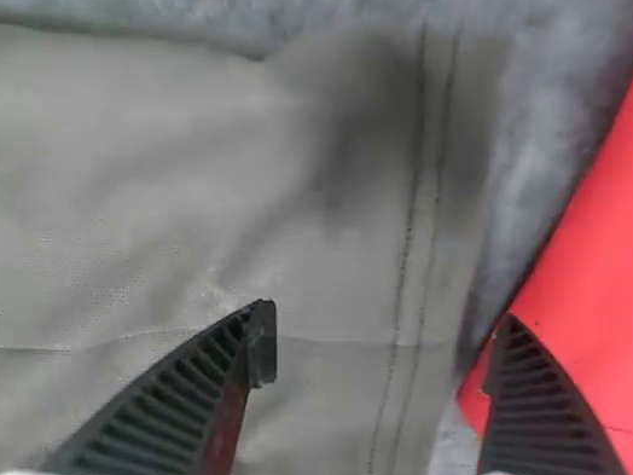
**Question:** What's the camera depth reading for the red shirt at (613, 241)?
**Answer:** Somewhere near 15.4 centimeters.

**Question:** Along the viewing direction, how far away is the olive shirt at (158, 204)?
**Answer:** About 17.7 centimeters.

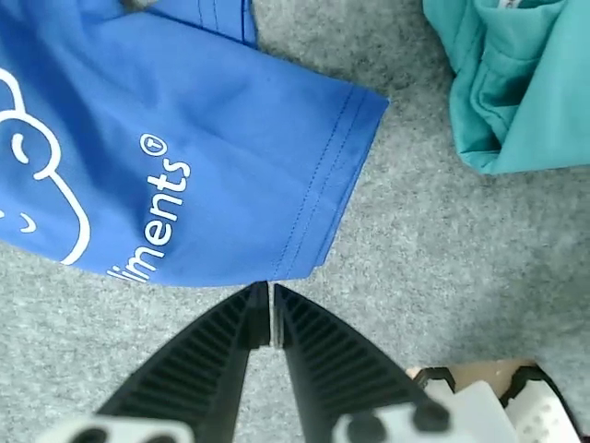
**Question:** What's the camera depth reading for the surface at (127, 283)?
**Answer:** Somewhere near 23.6 centimeters.

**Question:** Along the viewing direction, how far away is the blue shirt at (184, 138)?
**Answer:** About 19.6 centimeters.

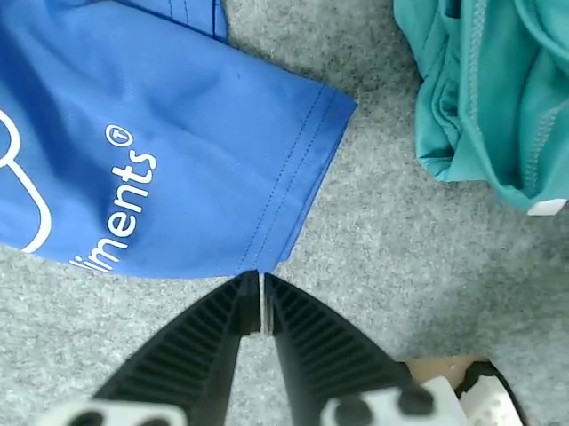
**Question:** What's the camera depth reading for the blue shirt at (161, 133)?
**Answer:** Somewhere near 18.8 centimeters.

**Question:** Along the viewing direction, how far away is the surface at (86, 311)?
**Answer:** About 23.5 centimeters.

